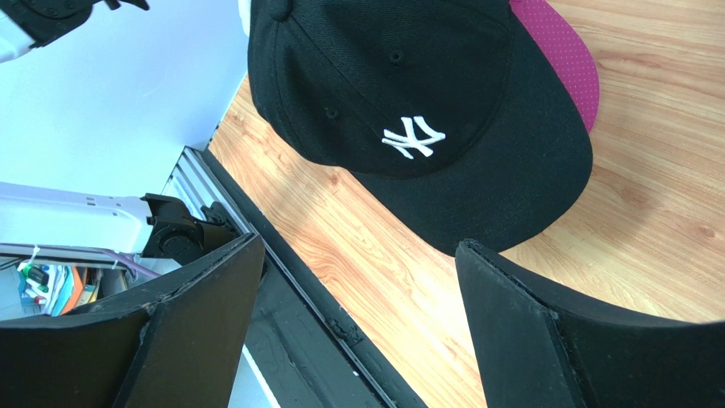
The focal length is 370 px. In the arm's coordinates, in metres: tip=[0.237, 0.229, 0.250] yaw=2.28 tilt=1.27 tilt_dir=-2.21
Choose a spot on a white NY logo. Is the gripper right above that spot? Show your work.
White NY logo: at (409, 142)
Going straight down, the gripper lands at: (512, 286)
Error right in the image ≈ -0.008 m
Error up in the image ≈ 0.075 m
Image right, in the arm's axes = (cos(yaw), sin(yaw)) = (cos(2.28), sin(2.28)) = (-0.651, 0.759)
Image up, in the arm's axes = (-sin(yaw), cos(yaw)) = (-0.759, -0.651)
Move = error right × image right + error up × image up = -0.008 × (-0.651, 0.759) + 0.075 × (-0.759, -0.651) = (-0.052, -0.055) m
New position = tip + move = (0.237, 0.229) + (-0.052, -0.055) = (0.185, 0.174) m
Distance to move = √((-0.052)² + (-0.055)²) = 0.076 m
Lined up (within 0.02 m)? 0.076 ≥ 0.02, so no
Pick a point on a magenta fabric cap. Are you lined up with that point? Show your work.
Magenta fabric cap: at (562, 46)
Going straight down, the gripper lands at: (512, 286)
Error right in the image ≈ 0.080 m
Error up in the image ≈ 0.158 m
Image right, in the arm's axes = (cos(yaw), sin(yaw)) = (cos(2.28), sin(2.28)) = (-0.651, 0.759)
Image up, in the arm's axes = (-sin(yaw), cos(yaw)) = (-0.759, -0.651)
Move = error right × image right + error up × image up = 0.080 × (-0.651, 0.759) + 0.158 × (-0.759, -0.651) = (-0.172, -0.042) m
New position = tip + move = (0.237, 0.229) + (-0.172, -0.042) = (0.065, 0.187) m
Distance to move = √((-0.172)² + (-0.042)²) = 0.177 m
Lined up (within 0.02 m)? 0.177 ≥ 0.02, so no
